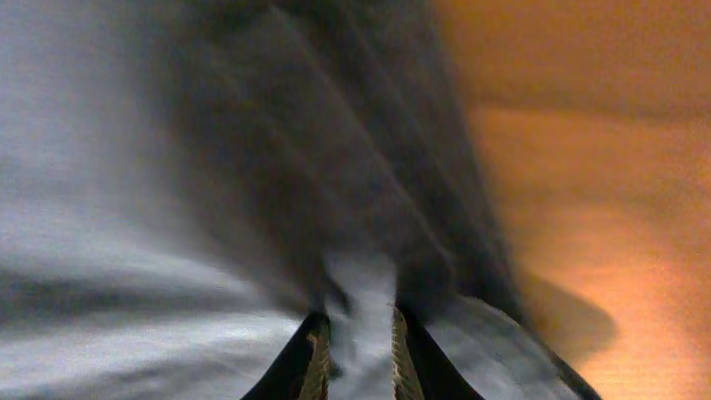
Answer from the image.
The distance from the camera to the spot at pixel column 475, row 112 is 7.5 centimeters.
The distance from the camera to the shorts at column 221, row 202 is 8.4 centimeters.
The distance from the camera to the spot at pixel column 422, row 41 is 6.8 centimeters.
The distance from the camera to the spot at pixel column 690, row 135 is 7.7 centimeters.
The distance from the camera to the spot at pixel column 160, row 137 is 7.7 centimeters.
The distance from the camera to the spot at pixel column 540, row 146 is 7.8 centimeters.
